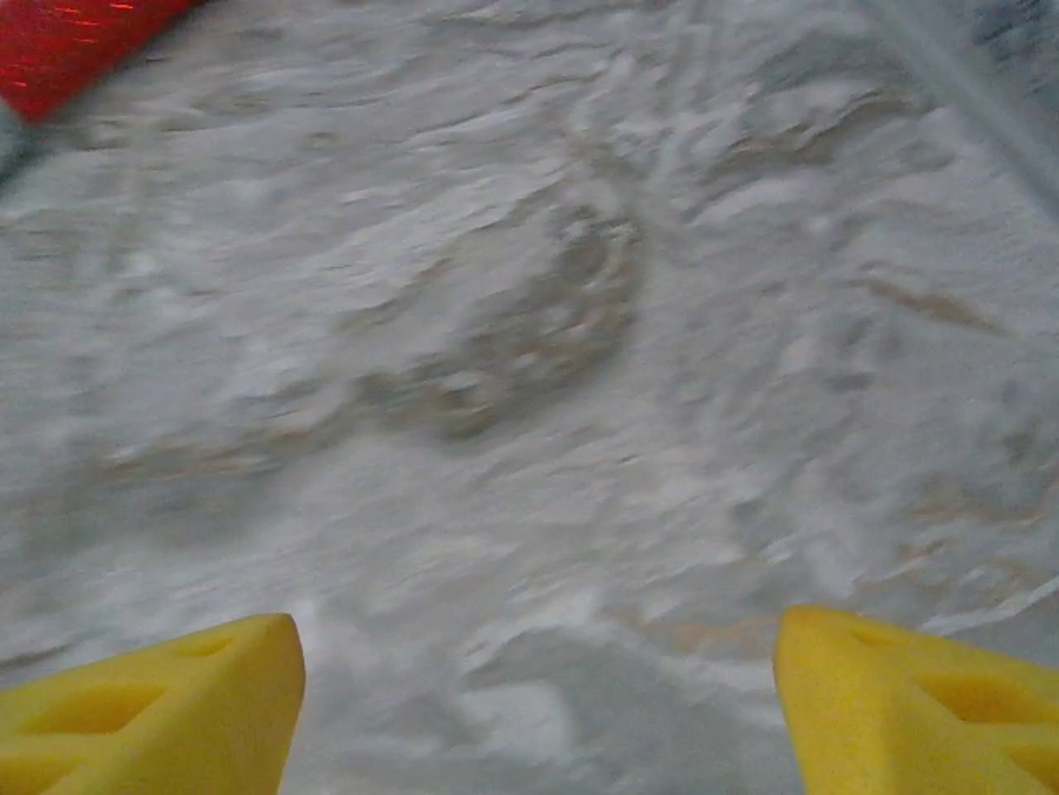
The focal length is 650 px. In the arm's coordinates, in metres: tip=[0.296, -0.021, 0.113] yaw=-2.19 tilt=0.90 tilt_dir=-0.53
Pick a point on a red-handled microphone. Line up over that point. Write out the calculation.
Red-handled microphone: pixel (67, 42)
Spot straight below the gripper: (580, 675)
Offset right in the picture ≈ -0.202 m
Offset up in the picture ≈ 0.247 m
Picture right, in the arm's axes = (cos(yaw), sin(yaw)) = (cos(-2.19), sin(-2.19)) = (-0.580, -0.814)
Picture up, in the arm's axes = (-sin(yaw), cos(yaw)) = (0.814, -0.580)
Move = offset right * picture right + offset up * picture up = -0.202 * (-0.580, -0.814) + 0.247 * (0.814, -0.580) = (0.318, 0.021) m
Target = tip + move = (0.296, -0.021) + (0.318, 0.021) = (0.614, 0.000) m
Distance to move = sqrt(0.318^2 + 0.021^2) = 0.319 m
Lined up to begin with (within 0.02 m)? 0.319 >= 0.02, so no
